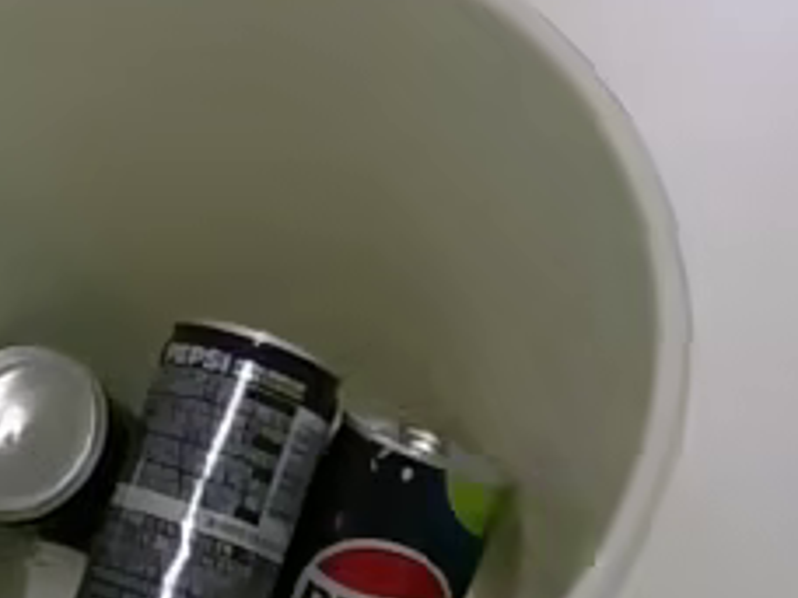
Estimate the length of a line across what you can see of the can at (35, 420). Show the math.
Real size ≈ 5.1 cm
Edges: (3, 524), (58, 351)
Size in the image = √((58 - 3)² + (524 - 351)²) = 182 px
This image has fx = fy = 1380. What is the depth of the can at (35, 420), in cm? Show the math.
Depth = focal length · real size / size in the image = 1380 · 5.1 / 182 = 38.7 cm
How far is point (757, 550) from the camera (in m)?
0.469
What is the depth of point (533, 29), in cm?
28.6
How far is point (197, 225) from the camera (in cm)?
39.2
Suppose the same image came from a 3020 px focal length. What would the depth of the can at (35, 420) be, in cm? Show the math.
Depth = focal length · real size / size in the image = 3020 · 5.1 / 182 = 84.6 cm
